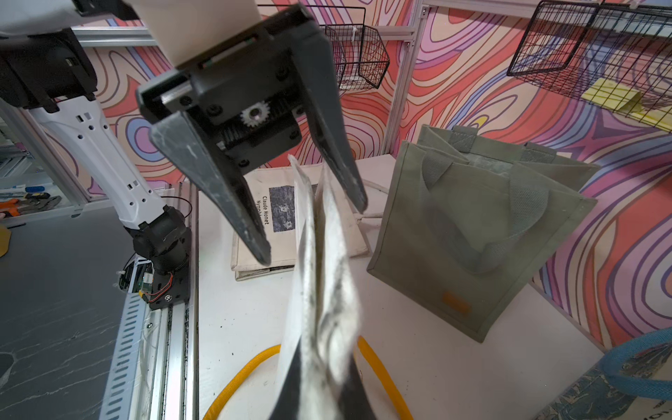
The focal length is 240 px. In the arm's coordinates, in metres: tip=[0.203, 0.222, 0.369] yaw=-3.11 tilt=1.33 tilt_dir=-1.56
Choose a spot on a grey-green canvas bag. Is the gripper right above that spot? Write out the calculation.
Grey-green canvas bag: at (486, 206)
Spot straight below the gripper: (326, 344)
Offset right in the picture ≈ 0.253 m
Offset up in the picture ≈ 0.238 m
Picture right, in the arm's axes = (cos(yaw), sin(yaw)) = (cos(-3.11), sin(-3.11)) = (-1.000, -0.032)
Picture up, in the arm's axes = (-sin(yaw), cos(yaw)) = (0.032, -1.000)
Move = offset right · picture right + offset up · picture up = 0.253 · (-1.000, -0.032) + 0.238 · (0.032, -1.000) = (-0.245, -0.246) m
Target = tip + move = (0.203, 0.222) + (-0.245, -0.246) = (-0.042, -0.024) m
Distance to move = √((-0.245)² + (-0.246)²) = 0.347 m
Lined up (within 0.02 m)? 0.347 ≥ 0.02, so no
